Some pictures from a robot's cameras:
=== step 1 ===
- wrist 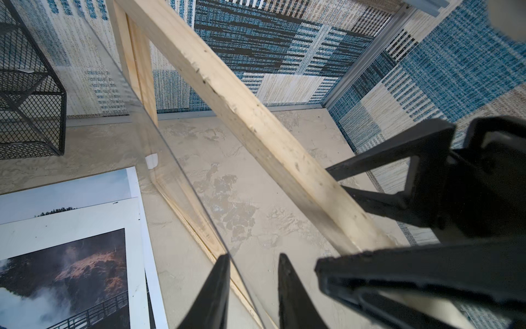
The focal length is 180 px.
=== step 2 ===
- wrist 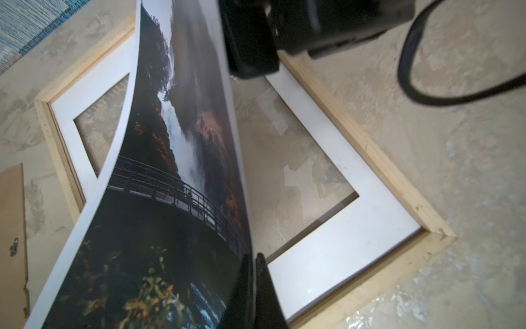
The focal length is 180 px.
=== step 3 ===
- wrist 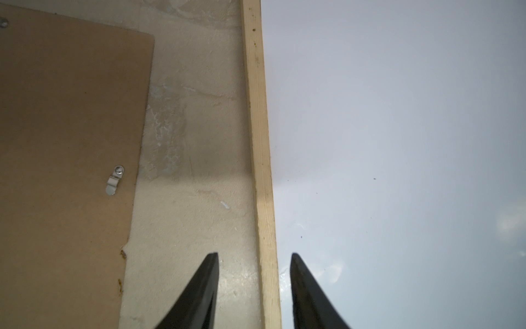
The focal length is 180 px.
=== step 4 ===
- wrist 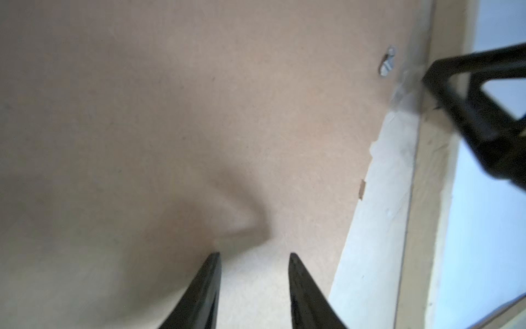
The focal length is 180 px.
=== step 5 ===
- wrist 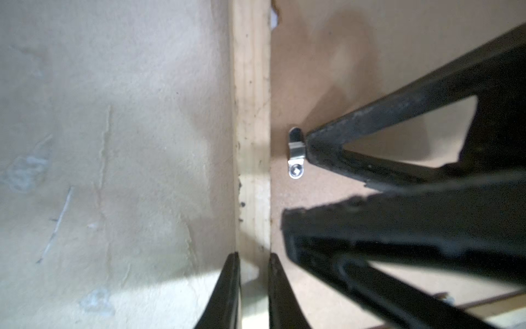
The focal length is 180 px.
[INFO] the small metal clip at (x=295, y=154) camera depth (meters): 0.094
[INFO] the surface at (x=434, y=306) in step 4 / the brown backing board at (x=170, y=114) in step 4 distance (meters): 0.242
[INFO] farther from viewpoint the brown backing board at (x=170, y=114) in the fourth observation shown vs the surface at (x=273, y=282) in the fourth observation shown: surface at (x=273, y=282) in the fourth observation shown
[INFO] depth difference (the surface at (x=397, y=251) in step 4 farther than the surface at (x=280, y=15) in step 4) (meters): 0.060
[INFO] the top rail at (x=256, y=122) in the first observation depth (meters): 0.098
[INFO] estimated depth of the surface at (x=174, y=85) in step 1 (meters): 0.448
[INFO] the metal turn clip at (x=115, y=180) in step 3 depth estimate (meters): 0.154
